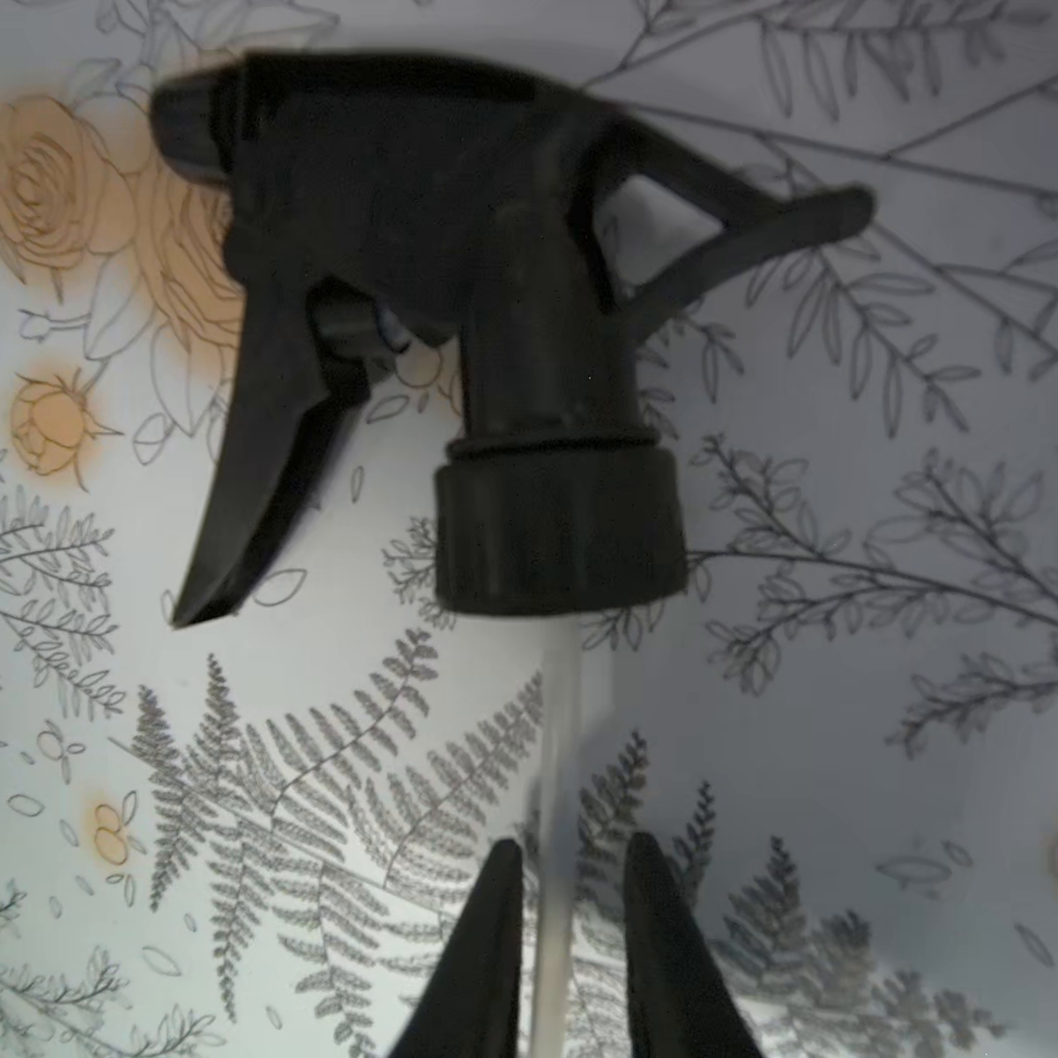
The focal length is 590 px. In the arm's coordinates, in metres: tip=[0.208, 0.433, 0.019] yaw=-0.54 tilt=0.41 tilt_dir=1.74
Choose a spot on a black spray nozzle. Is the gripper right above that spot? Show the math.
Black spray nozzle: at (420, 178)
Going straight down, the gripper lands at: (575, 861)
Gap right in the image ≈ -0.015 m
Gap up in the image ≈ 0.093 m
Image right, in the arm's axes = (cos(yaw), sin(yaw)) = (cos(-0.54), sin(-0.54)) = (0.858, -0.514)
Image up, in the arm's axes = (-sin(yaw), cos(yaw)) = (0.514, 0.858)
Move = gap right * image right + gap up * image up = -0.015 * (0.858, -0.514) + 0.093 * (0.514, 0.858) = (0.035, 0.088) m
Target = tip + move = (0.208, 0.433) + (0.035, 0.088) = (0.243, 0.521) m
Distance to move = sqrt(0.035^2 + 0.088^2) = 0.095 m
Lined up (within 0.02 m)? 0.095 >= 0.02, so no
